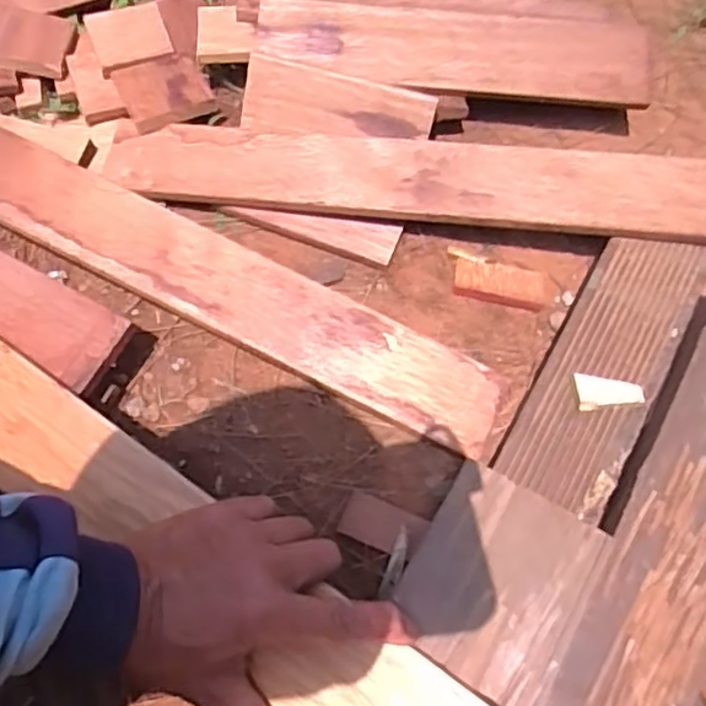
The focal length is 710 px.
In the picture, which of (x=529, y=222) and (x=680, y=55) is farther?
(x=680, y=55)

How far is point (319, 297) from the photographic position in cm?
49.3

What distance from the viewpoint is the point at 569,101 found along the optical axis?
554mm

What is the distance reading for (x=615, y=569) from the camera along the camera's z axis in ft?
1.310

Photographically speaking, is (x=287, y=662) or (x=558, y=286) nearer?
(x=287, y=662)

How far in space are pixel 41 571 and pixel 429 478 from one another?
243 mm

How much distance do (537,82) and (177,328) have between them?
333mm

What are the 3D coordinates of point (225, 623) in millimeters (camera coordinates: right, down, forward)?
(-58, 122, 326)

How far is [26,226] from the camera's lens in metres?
0.493

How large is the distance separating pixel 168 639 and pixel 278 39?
0.435 meters

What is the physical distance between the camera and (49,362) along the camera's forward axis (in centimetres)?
44.4

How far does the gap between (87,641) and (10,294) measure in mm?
224

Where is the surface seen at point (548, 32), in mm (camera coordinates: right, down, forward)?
(155, -254, 560)

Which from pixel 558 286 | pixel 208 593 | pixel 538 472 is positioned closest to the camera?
pixel 208 593

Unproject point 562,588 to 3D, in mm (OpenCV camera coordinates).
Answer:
(110, 123, 380)

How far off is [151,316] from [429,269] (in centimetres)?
20.7

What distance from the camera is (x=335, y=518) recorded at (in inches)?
17.82

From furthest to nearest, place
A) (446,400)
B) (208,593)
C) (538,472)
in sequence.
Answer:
1. (446,400)
2. (538,472)
3. (208,593)

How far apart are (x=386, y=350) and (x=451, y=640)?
189mm

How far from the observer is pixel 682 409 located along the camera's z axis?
0.441 m

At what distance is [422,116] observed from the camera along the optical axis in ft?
1.722

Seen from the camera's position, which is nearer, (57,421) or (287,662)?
(287,662)

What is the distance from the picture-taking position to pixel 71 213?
496 mm
